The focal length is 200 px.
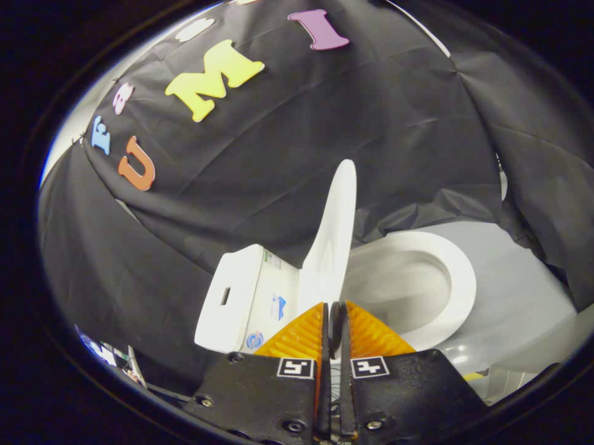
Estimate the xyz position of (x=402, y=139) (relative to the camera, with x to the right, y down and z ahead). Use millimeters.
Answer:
(443, -430, 715)

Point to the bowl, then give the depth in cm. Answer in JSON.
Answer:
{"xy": [398, 284], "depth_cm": 53.0}

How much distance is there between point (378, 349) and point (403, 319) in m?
0.54

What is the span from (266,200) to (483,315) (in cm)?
113.3

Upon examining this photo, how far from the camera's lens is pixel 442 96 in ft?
1.41

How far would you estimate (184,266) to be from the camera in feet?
3.93

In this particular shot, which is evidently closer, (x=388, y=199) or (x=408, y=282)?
(x=408, y=282)

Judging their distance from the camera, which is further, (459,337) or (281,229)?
(281,229)

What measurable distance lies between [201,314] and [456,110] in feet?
3.86

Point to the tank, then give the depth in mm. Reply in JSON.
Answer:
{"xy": [231, 296], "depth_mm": 442}

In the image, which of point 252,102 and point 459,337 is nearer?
point 459,337

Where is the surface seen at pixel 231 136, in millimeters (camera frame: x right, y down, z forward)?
(-306, -425, 769)

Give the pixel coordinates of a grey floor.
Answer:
[522, 296]

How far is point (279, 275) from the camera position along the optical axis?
556mm

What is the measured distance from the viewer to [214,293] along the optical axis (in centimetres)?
50.9

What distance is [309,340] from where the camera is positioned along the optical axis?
0.314ft

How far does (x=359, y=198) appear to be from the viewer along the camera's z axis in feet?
3.22

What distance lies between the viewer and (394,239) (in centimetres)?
52.1

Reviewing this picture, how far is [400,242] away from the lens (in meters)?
0.50

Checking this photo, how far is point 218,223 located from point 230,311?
84.5 centimetres

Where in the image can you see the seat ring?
(460, 278)
